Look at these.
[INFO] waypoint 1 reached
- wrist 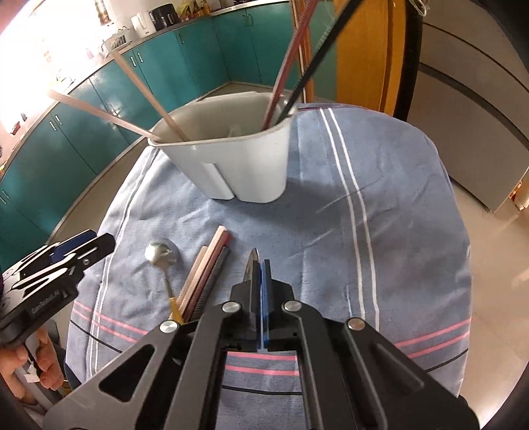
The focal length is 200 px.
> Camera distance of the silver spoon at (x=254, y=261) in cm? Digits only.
12
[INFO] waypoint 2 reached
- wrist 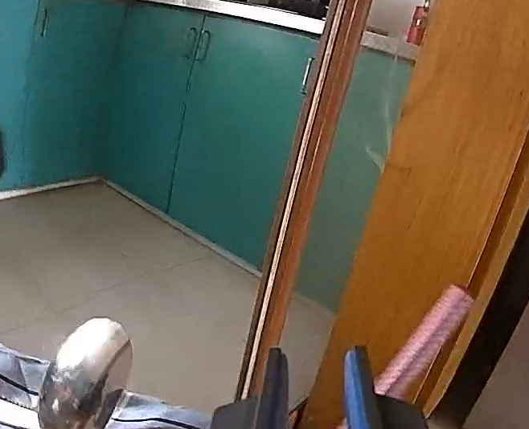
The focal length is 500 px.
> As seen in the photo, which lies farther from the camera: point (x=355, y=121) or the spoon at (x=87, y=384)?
point (x=355, y=121)
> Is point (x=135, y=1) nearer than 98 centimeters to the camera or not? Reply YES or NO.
NO
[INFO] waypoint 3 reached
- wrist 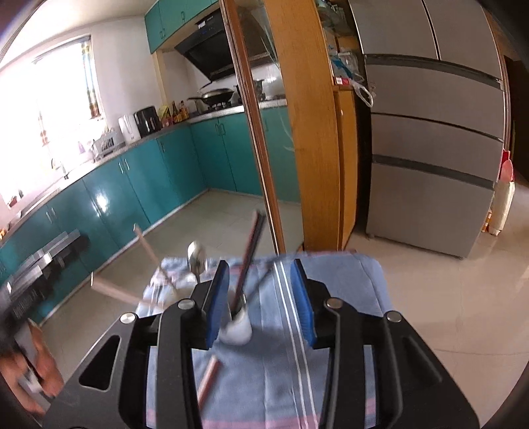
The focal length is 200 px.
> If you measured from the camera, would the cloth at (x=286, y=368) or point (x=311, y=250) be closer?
cloth at (x=286, y=368)
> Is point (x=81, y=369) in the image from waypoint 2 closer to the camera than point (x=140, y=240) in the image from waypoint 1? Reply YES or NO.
YES
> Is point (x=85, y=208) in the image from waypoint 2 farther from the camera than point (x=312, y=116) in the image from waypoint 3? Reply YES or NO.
YES
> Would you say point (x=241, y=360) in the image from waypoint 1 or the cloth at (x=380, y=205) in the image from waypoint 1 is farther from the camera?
cloth at (x=380, y=205) in the image from waypoint 1
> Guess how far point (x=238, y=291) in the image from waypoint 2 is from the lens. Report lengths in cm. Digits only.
144
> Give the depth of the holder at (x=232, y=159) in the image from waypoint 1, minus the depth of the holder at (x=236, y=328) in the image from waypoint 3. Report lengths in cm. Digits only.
-9
